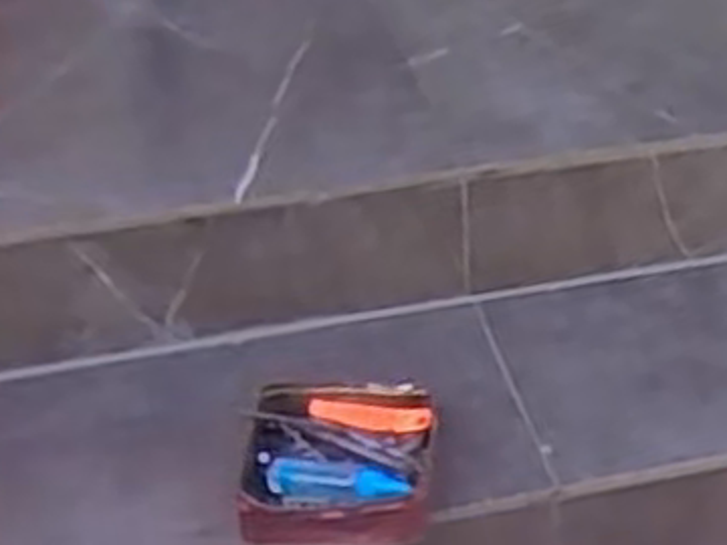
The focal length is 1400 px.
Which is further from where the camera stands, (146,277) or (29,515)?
(146,277)

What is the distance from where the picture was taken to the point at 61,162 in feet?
4.687

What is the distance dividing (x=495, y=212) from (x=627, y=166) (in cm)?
13.9

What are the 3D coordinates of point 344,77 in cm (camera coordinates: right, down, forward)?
(-2.0, -20.8, 149.5)

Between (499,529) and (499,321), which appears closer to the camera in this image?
(499,529)

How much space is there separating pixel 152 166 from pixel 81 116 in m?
0.113

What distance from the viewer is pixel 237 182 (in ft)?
4.466

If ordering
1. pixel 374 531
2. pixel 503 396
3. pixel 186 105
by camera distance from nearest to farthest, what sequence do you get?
pixel 374 531, pixel 503 396, pixel 186 105

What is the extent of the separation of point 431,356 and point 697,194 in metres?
0.328

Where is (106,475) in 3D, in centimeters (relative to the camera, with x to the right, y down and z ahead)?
(-22.1, 17.5, 123.0)

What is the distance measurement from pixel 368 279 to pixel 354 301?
3.5cm

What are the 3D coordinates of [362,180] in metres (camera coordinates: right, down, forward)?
(-0.001, -0.087, 1.321)

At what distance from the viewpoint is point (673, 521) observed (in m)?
1.203

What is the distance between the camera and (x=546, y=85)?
4.851 feet

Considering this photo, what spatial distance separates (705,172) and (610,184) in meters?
0.106

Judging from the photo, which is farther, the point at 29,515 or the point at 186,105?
the point at 186,105

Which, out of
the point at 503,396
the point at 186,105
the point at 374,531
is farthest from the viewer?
the point at 186,105

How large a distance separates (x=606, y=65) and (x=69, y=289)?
1.978ft

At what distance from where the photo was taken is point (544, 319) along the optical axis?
4.501 ft

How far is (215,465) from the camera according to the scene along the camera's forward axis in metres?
1.219

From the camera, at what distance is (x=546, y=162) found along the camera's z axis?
4.435ft

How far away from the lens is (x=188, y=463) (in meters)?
1.225

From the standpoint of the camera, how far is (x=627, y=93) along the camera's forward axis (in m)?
1.452
